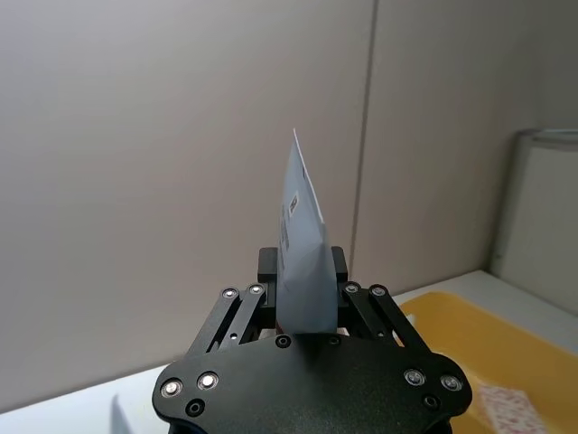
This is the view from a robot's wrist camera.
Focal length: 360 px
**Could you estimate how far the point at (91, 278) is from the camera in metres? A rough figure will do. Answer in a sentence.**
Seen from the camera, the point at (91, 278) lies at a depth of 0.50 m.

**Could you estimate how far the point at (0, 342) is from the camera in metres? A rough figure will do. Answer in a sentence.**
Seen from the camera, the point at (0, 342) lies at a depth of 0.47 m.

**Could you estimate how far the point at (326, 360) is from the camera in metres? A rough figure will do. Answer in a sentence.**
Seen from the camera, the point at (326, 360) lies at a depth of 0.11 m.

